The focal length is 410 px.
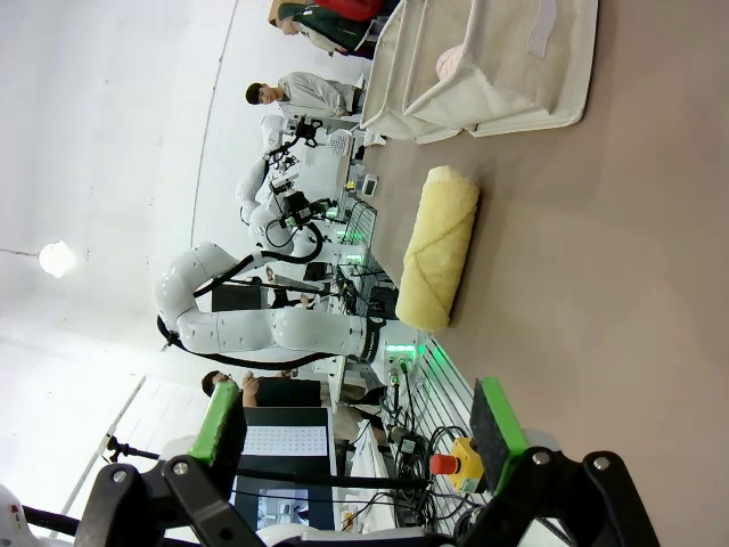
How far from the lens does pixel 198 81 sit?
12.442 ft

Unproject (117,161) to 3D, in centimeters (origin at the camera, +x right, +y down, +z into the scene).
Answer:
(-271.0, -131.8, 380.1)

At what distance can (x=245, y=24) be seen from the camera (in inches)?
147.40

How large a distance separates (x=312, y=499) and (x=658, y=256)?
1.227m

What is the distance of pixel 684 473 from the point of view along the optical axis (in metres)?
0.178

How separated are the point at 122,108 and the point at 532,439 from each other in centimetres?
484.0

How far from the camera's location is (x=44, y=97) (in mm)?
3307

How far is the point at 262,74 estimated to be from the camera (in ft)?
13.040

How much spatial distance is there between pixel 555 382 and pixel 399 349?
2.478 ft

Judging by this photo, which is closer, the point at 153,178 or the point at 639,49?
the point at 639,49

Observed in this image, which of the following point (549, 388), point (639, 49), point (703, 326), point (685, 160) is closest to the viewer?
point (703, 326)

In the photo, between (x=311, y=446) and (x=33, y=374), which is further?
(x=33, y=374)

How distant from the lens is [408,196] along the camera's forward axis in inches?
36.29

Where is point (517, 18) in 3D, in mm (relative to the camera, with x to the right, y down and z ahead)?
(135, -234, 295)

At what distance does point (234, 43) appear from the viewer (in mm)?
3780

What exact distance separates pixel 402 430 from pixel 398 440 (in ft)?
0.103

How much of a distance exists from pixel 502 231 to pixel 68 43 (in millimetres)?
5191

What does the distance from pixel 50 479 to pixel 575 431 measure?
131.99 inches

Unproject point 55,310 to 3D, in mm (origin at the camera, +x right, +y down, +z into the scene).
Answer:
(-3753, 349, 3965)

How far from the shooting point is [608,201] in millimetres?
296

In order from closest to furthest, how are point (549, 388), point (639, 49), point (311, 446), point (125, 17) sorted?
point (639, 49), point (549, 388), point (311, 446), point (125, 17)

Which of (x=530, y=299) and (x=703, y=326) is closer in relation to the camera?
(x=703, y=326)

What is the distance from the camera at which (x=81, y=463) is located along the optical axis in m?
2.380
